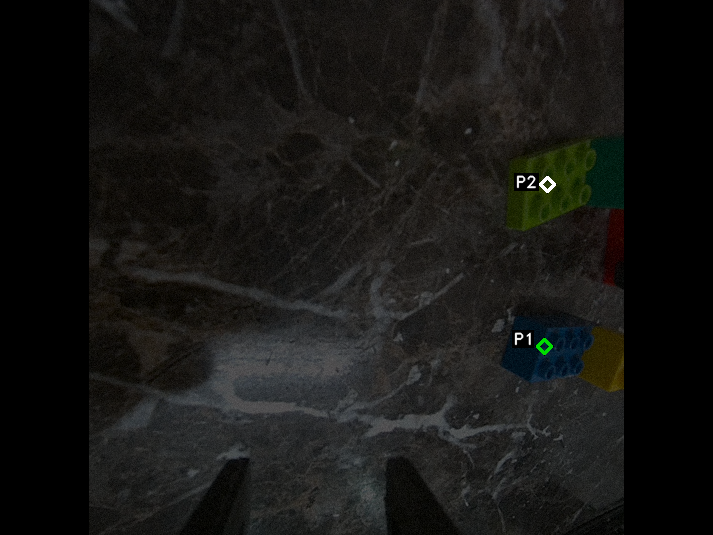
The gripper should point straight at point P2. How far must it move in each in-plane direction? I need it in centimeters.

right 11.0 centimeters / up 6.0 centimeters

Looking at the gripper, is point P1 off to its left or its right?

right

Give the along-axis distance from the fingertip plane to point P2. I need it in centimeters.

9.7 centimeters

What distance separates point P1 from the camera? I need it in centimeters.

18.1 centimeters

